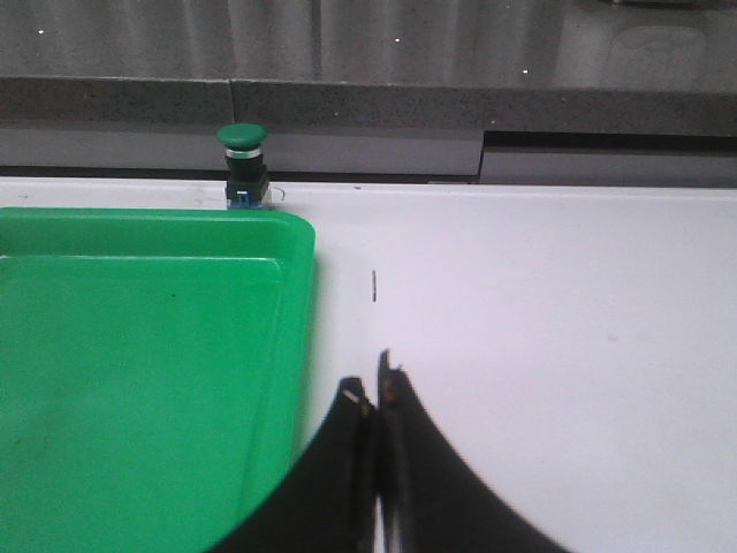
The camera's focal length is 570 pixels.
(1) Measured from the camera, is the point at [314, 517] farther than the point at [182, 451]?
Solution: No
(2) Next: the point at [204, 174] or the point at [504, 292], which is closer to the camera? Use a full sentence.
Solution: Of the point at [204, 174] and the point at [504, 292], the lower depth value goes to the point at [504, 292].
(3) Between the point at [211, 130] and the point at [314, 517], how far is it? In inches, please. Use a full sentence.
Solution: The distance of the point at [314, 517] from the point at [211, 130] is about 18.9 inches.
